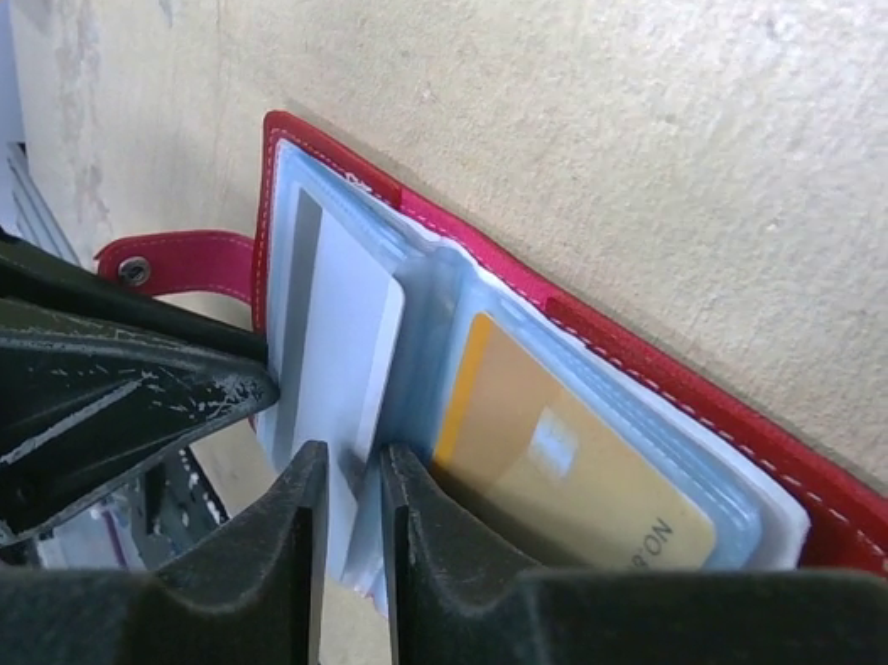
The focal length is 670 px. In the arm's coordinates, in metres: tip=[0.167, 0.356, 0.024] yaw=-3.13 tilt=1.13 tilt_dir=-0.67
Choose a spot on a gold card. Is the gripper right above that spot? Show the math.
Gold card: pixel (525, 454)
Going straight down, the gripper lands at: (353, 454)
Error right in the image ≈ 0.047 m
Error up in the image ≈ 0.015 m
Image right, in the arm's axes = (cos(yaw), sin(yaw)) = (cos(-3.13), sin(-3.13)) = (-1.000, -0.012)
Image up, in the arm's axes = (-sin(yaw), cos(yaw)) = (0.012, -1.000)
Move = error right × image right + error up × image up = 0.047 × (-1.000, -0.012) + 0.015 × (0.012, -1.000) = (-0.047, -0.016) m
Goal = tip + move = (0.167, 0.356) + (-0.047, -0.016) = (0.120, 0.340) m
Length of the move = √((-0.047)² + (-0.016)²) = 0.050 m
Lined up (within 0.02 m)? 0.050 ≥ 0.02, so no
